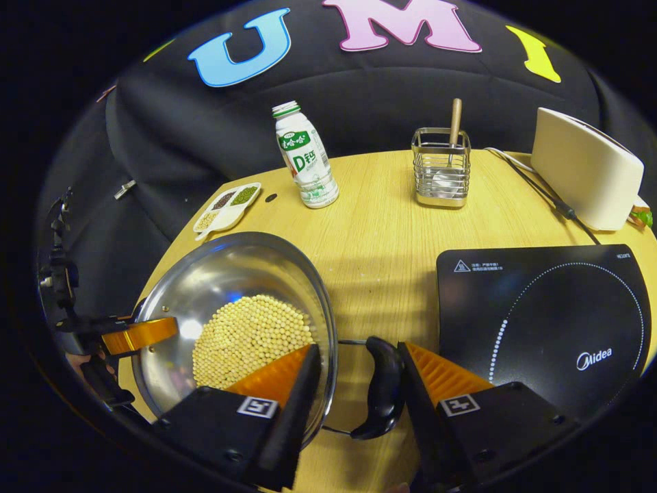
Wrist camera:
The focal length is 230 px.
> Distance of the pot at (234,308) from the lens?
approx. 224 millimetres
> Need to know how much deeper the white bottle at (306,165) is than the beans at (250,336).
approx. 126 millimetres
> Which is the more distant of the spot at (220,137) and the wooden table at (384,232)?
the spot at (220,137)
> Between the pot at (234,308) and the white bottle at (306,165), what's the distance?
approx. 247 millimetres
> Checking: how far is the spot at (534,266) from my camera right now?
approx. 128 millimetres
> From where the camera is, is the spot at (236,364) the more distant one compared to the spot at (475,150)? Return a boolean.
false
